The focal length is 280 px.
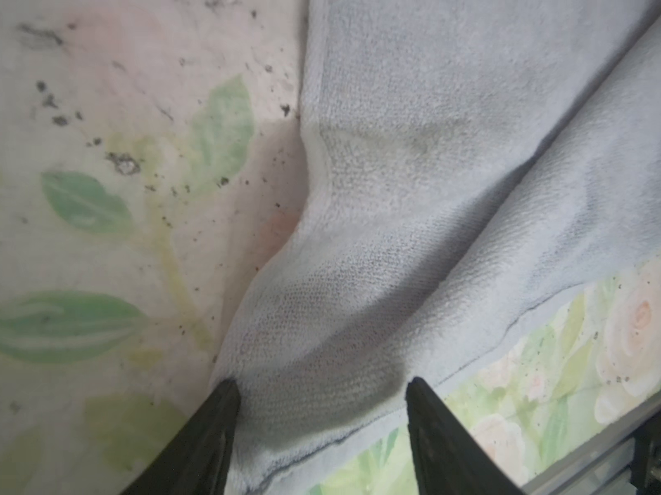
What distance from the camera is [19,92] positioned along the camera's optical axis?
6.6 cm

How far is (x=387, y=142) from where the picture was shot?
101 millimetres

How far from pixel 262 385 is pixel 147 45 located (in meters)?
0.10

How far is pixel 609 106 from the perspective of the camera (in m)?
0.13

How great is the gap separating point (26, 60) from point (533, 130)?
177 millimetres

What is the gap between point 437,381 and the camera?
0.430ft

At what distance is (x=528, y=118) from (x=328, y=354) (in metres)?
0.13

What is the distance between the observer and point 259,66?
0.289ft

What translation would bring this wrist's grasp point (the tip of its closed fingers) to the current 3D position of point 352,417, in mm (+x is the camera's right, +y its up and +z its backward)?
(12, -13, -13)

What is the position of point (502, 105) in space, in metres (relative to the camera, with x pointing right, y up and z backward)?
(0.071, 0.055, -0.116)

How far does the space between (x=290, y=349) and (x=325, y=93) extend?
86 millimetres

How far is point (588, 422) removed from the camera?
0.718 feet

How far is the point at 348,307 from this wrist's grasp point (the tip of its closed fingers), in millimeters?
32

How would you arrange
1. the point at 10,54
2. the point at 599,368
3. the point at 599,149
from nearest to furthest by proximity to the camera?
the point at 10,54
the point at 599,149
the point at 599,368

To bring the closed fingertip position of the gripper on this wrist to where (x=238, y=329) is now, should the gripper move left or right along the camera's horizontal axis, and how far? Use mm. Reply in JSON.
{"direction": "left", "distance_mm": 28}

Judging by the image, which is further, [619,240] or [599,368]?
[599,368]

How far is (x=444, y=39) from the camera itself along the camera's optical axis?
0.341 ft

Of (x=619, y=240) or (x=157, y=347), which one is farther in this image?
(x=619, y=240)

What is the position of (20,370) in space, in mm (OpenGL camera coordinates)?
(-84, -31, -74)

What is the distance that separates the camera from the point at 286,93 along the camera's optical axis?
0.304 ft

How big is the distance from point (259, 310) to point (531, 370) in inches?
6.96

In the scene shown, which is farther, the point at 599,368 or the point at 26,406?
the point at 599,368

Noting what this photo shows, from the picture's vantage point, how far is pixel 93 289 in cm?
7.8

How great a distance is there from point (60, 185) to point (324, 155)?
7.5 cm

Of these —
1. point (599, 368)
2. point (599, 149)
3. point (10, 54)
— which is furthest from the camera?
point (599, 368)

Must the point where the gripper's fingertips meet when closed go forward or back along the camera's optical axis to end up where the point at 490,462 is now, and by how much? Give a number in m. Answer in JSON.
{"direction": "back", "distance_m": 0.032}

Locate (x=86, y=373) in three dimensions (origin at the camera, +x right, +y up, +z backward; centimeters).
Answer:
(-7.1, -3.4, -8.0)
